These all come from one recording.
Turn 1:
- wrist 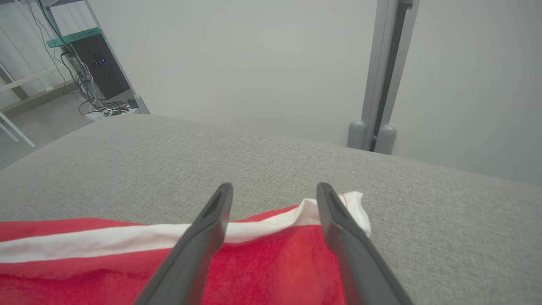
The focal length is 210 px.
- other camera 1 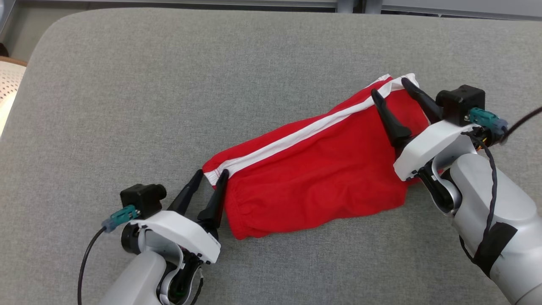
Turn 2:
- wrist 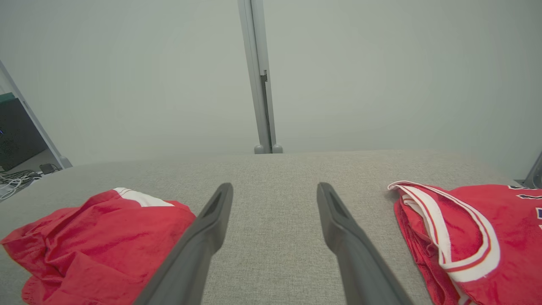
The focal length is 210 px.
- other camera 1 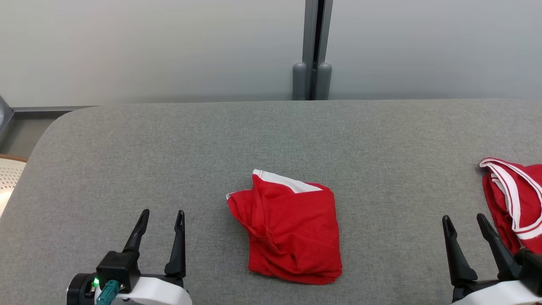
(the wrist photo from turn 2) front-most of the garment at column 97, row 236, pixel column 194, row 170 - The garment at column 97, row 236.
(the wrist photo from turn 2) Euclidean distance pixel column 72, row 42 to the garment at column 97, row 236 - 859 mm.
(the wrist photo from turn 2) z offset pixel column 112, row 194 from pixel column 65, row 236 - 70 mm.
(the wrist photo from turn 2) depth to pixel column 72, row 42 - 699 mm.
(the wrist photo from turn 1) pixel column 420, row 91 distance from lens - 433 mm.
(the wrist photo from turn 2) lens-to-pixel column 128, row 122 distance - 850 mm.
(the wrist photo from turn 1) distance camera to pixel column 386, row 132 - 517 mm.
